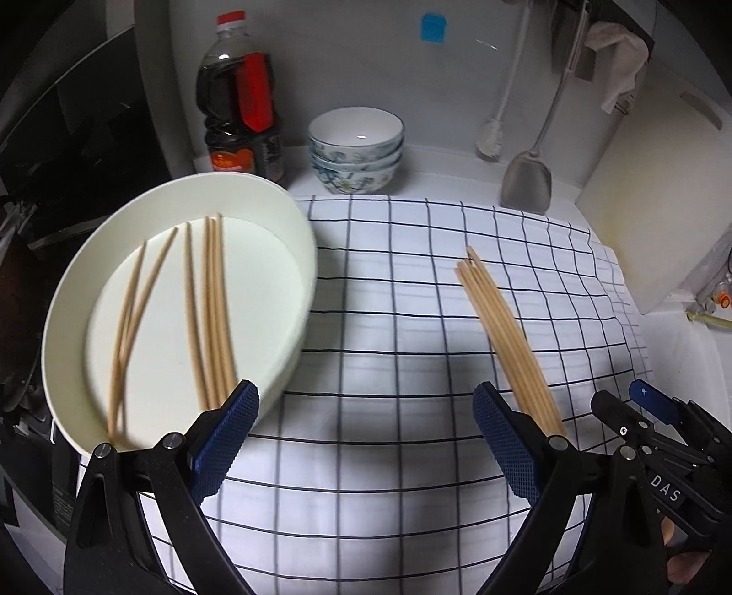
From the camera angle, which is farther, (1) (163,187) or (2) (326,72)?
(2) (326,72)

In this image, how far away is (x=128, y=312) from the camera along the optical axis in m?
0.208

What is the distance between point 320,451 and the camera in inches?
7.57

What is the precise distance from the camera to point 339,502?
6.74 inches

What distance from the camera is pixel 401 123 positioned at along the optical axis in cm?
28.5

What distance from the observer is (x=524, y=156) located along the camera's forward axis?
318 mm

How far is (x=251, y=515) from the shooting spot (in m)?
0.156

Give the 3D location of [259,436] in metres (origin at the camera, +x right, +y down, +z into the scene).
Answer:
(-0.083, 0.102, 0.192)

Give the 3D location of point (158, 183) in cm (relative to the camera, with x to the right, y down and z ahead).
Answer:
(-30.3, -17.9, 29.9)

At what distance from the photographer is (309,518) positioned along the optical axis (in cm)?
16.1

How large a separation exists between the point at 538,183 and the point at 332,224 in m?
0.301

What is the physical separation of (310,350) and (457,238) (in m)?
0.214

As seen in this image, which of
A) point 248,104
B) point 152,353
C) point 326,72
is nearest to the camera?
point 152,353

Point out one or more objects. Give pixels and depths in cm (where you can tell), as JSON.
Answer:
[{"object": "large white bowl", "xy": [293, 256], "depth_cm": 25.6}, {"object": "dark sauce bottle", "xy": [240, 115], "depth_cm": 24.2}, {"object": "metal spatula", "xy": [526, 183], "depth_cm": 32.6}, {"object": "cutting board", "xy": [654, 192]}, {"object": "brush", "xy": [492, 137], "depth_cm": 34.2}]

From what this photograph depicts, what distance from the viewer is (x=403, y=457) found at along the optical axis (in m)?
0.195

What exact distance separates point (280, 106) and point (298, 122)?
3.8 cm

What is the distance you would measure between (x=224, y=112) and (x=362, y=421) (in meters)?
0.345

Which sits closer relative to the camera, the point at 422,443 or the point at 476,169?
the point at 422,443
